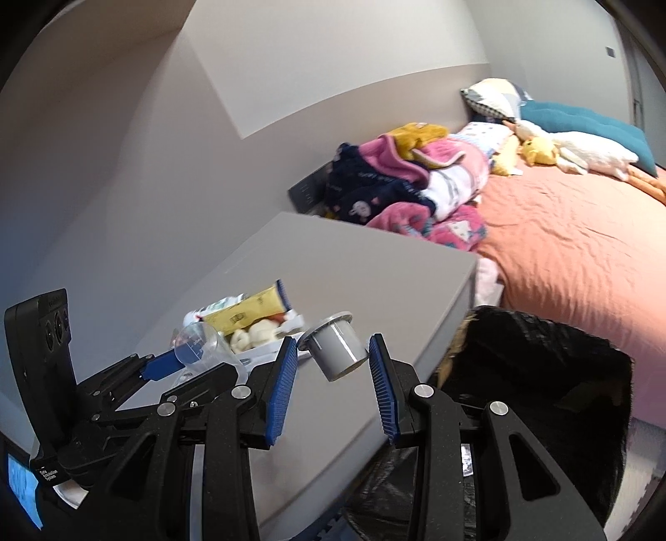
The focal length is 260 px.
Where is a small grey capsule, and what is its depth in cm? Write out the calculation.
Location: (335, 350)
Edge pixels: (319, 323), (350, 372)
Apparent size = sqrt((350 - 319)**2 + (372 - 323)**2) = 58 px
Physical size ~ 2.5 cm
Distance = focal length * physical size / apparent size = 260 * 2.5 / 58 = 11.2 cm
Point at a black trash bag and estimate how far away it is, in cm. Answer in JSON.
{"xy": [540, 375], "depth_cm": 30.8}
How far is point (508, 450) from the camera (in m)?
0.044
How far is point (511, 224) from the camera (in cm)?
67.2
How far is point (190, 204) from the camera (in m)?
0.479
